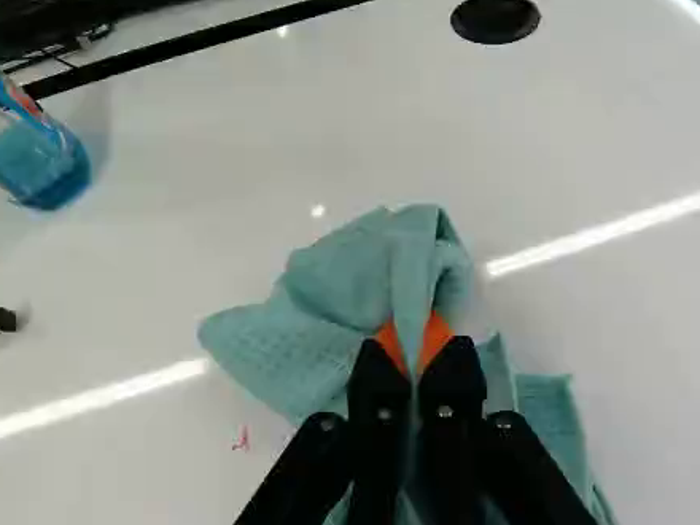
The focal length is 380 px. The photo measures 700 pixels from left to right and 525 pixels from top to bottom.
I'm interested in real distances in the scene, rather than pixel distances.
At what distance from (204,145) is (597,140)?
13.10 inches

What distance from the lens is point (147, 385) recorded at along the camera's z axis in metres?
0.259

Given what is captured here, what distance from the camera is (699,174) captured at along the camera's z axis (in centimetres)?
23.8

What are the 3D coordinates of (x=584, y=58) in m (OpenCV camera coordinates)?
(0.215, -0.190, 0.318)

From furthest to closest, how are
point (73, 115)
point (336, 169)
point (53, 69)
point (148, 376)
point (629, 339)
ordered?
point (53, 69) → point (73, 115) → point (336, 169) → point (148, 376) → point (629, 339)

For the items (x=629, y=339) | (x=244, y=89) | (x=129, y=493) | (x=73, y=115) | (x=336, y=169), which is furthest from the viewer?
(x=73, y=115)

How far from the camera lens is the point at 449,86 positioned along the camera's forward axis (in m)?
0.335

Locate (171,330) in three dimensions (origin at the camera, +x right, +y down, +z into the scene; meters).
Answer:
(-0.117, 0.045, 0.275)

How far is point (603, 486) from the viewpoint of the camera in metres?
0.172

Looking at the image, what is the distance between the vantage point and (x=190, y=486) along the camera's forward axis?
223 millimetres

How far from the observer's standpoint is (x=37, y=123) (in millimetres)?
324

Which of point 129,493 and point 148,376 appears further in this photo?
point 148,376

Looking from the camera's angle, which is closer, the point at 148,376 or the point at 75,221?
the point at 148,376

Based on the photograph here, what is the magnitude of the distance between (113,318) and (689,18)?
562 millimetres

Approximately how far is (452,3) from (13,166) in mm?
420

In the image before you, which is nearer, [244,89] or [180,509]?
[180,509]

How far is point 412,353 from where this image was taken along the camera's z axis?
0.146 meters

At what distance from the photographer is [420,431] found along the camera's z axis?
124 millimetres

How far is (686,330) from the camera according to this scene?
195 millimetres

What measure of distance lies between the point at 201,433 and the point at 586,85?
1.285 ft

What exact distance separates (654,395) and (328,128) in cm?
30.8

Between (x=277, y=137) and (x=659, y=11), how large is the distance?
1.291 ft

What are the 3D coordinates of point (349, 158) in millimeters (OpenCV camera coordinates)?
(1, -86, 317)
